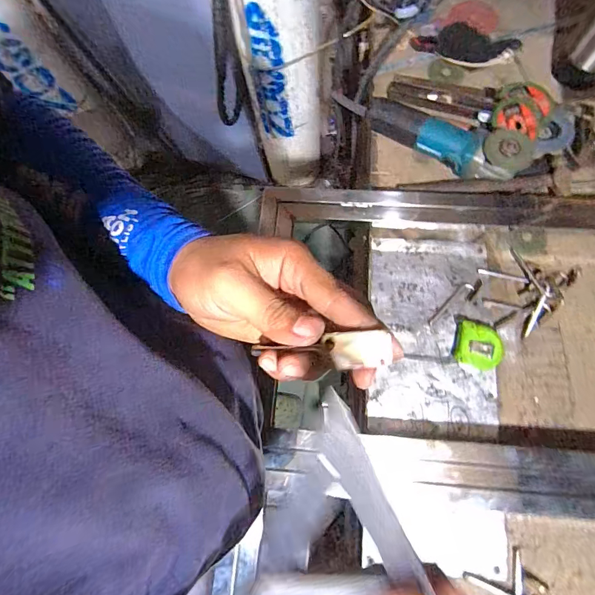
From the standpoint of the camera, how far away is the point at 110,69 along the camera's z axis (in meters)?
1.242

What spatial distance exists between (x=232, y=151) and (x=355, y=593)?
145.0 centimetres

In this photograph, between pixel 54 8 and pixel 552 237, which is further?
pixel 54 8

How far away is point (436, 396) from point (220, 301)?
45.0 centimetres

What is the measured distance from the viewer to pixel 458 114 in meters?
0.657

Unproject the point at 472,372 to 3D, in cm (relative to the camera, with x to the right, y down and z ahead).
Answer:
(26.7, 10.8, 57.8)

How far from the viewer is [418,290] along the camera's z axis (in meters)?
0.617

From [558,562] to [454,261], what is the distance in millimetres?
422

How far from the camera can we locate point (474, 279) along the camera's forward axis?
606 mm

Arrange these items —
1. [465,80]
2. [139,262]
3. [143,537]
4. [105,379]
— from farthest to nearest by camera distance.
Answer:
[465,80]
[139,262]
[143,537]
[105,379]

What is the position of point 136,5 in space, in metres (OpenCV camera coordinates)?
(-0.419, -0.774, 0.970)

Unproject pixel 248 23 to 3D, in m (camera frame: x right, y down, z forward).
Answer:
(-0.109, -0.628, 0.827)

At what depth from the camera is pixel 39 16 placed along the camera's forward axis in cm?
111.4

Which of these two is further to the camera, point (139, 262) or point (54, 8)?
point (54, 8)

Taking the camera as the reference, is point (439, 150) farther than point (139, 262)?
Yes

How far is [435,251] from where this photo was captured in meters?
0.624

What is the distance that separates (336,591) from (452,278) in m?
0.494

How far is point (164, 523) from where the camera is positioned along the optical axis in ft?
0.864

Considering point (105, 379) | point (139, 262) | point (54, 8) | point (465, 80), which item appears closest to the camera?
point (105, 379)

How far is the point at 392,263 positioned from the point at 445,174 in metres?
0.193

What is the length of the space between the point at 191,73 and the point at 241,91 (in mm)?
204

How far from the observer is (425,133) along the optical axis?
1.997ft

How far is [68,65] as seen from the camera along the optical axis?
1256 millimetres
